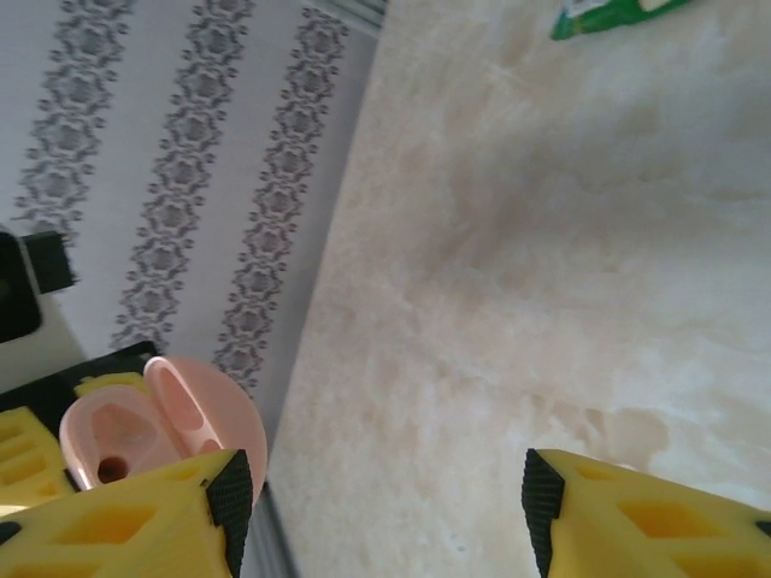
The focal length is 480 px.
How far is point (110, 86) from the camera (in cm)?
58.7
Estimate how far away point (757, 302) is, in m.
0.164
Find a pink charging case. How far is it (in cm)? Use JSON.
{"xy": [118, 432], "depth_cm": 12.7}
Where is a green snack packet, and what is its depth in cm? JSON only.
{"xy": [571, 21], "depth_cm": 26.1}
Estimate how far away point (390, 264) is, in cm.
45.2
